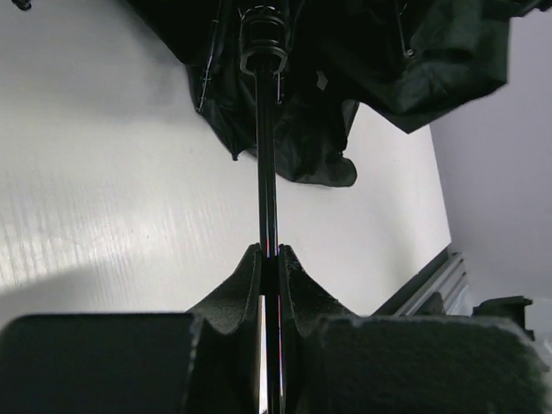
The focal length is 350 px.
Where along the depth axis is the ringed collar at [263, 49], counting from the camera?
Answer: 14.0 centimeters
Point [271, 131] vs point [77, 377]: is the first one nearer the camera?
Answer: no
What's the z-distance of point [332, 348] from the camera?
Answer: 3.5 centimeters
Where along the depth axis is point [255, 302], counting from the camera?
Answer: 8.9 centimeters
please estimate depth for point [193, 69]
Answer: 25.4 centimeters
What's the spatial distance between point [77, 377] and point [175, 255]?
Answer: 20.1 centimeters
